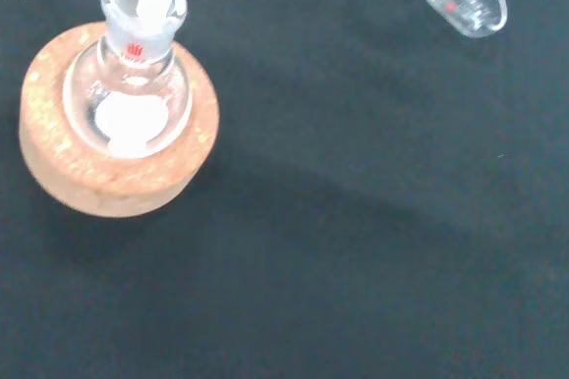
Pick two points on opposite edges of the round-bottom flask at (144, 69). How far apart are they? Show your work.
Actual size ~ 4.1 cm
Edge pixels: (89, 46), (189, 88)
Apparent size = sqrt((189 - 89)**2 + (88 - 46)**2) = 108 px
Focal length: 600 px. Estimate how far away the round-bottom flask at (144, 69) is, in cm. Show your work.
Distance = focal length * actual size / apparent size = 600 * 4.1 / 108 = 22.8 cm
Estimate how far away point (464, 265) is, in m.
0.314
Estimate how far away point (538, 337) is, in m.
0.313
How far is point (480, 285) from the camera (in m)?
0.312
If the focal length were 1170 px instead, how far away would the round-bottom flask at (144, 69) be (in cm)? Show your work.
Distance = focal length * actual size / apparent size = 1170 * 4.1 / 108 = 44.4 cm
